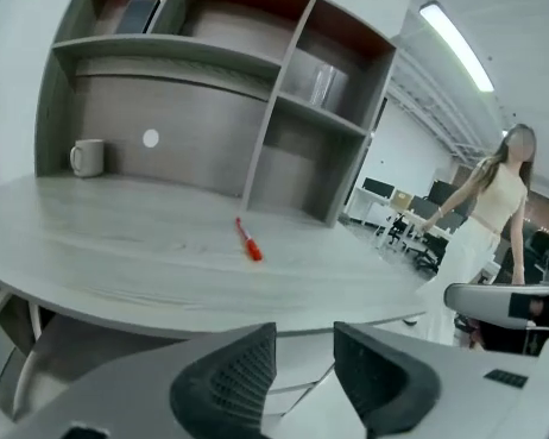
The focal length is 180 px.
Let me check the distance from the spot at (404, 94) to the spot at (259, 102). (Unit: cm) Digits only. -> 370.1
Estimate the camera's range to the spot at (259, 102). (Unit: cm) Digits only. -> 45.1
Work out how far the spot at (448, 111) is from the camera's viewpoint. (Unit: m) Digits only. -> 1.952
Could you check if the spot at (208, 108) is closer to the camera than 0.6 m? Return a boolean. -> true
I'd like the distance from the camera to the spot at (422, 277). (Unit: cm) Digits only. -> 192.2
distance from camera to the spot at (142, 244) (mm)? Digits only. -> 217
